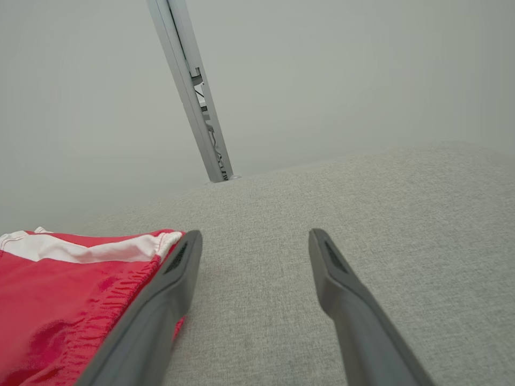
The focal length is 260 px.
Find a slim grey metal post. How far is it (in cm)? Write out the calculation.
Pixel: (192, 91)
Opposite edges: (178, 93), (207, 84)
Size in pixels = sqrt((207 - 178)^2 + (93 - 84)^2) = 30 px
True size ≈ 6.8 cm
Depth = focal length * true size / size in pixels = 260 * 6.8 / 30 = 58.9 cm
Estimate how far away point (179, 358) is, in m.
0.17
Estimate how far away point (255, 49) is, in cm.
55.0
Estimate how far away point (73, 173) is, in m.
0.66
